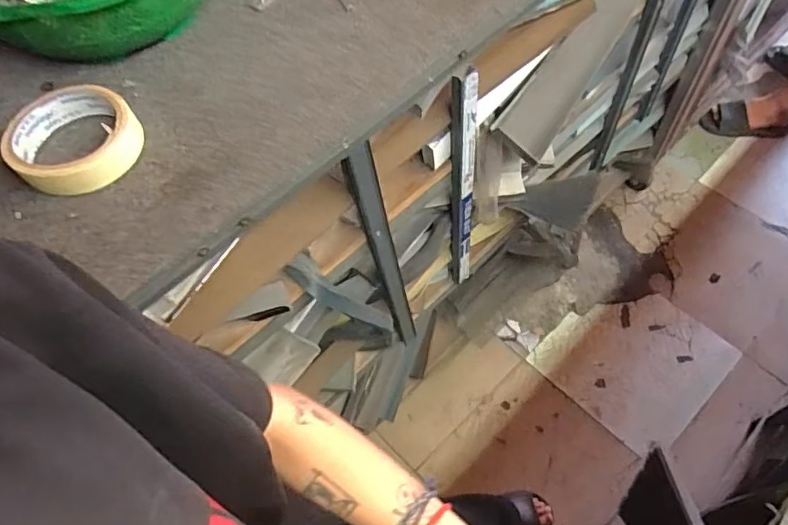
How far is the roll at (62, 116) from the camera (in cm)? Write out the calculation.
Endpoints: (0, 140), (145, 140)
Physical size ≈ 11.4 cm
Apparent size = 145 − 0 = 145 px
Focal length ≈ 540 px
Depth = focal length × physical size ÷ apparent size = 540 × 11.4 ÷ 145 = 42.5 cm
